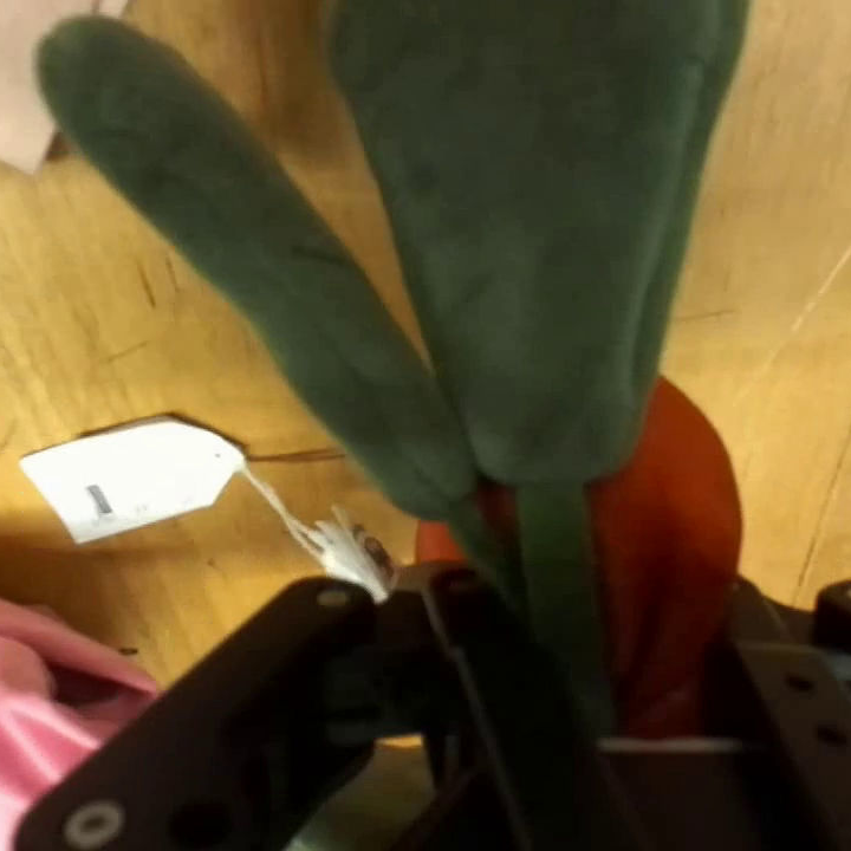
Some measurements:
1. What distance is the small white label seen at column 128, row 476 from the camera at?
Roughly 22.9 cm from the viewpoint.
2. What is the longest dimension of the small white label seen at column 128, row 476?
Around 5.2 cm long.
